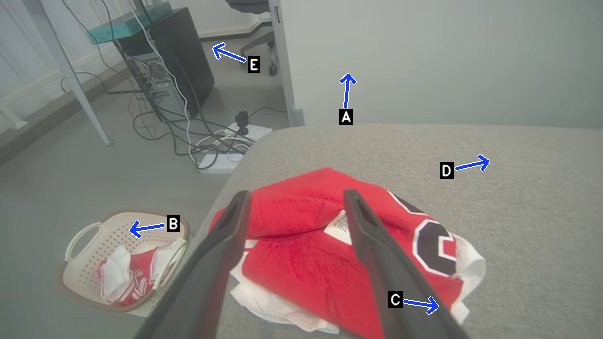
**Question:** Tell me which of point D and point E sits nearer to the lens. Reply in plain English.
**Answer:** I'd say point D.

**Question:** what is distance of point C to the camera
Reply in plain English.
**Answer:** 5.5cm, roughly.

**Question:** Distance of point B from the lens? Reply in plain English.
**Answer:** Depth: 58.4cm.

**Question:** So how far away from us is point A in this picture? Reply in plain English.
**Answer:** The depth is 60.3cm.

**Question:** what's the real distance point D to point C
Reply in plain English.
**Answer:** It's about 31.5cm.

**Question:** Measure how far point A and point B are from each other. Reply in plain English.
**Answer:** They're about 68.1cm apart.

